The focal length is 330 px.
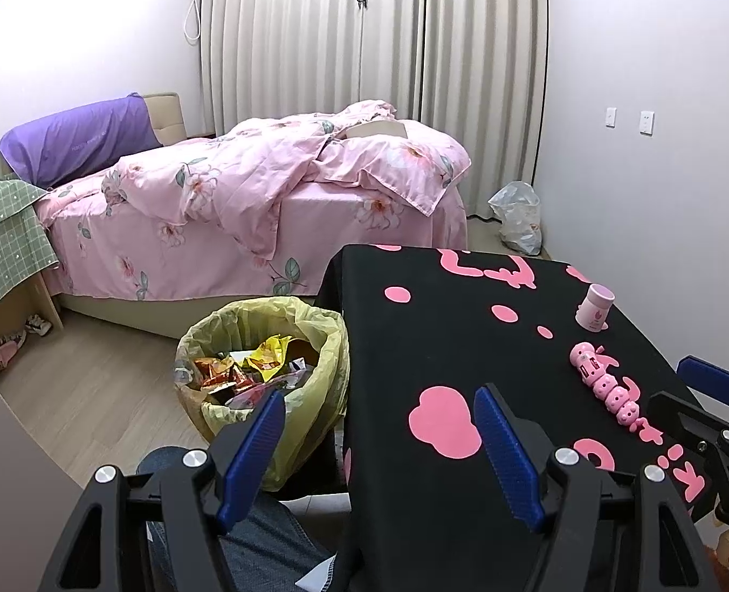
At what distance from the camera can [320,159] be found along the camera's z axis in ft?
2.510

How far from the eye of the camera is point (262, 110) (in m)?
2.273

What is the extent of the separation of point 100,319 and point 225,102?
200.7cm

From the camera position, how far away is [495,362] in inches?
14.75

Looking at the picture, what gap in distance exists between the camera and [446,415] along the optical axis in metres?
0.301

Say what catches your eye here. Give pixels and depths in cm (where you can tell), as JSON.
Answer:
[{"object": "pink segmented toy", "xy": [605, 390], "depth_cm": 31.0}, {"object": "black table", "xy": [435, 344], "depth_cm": 39.5}, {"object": "clear plastic bag", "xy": [516, 220]}, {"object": "yellow bag", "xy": [322, 355], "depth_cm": 37.3}, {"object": "pink bed", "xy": [274, 210], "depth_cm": 72.6}, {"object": "small pink cup", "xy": [595, 308], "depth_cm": 43.9}]

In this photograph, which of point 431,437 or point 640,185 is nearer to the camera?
point 431,437

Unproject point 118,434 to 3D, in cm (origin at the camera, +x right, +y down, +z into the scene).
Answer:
(-78.1, 42.2, 76.0)

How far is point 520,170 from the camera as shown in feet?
7.014

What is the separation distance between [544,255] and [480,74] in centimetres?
134.3

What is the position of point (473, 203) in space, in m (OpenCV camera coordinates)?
(0.821, -0.709, 2.353)

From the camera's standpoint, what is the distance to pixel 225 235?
80.0 centimetres

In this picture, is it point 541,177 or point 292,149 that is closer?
point 292,149

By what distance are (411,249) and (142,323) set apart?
1.082m

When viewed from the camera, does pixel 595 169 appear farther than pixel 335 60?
No

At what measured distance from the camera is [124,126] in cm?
148.0

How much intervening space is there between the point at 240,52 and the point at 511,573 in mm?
3063

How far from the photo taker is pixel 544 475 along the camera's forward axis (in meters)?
0.062
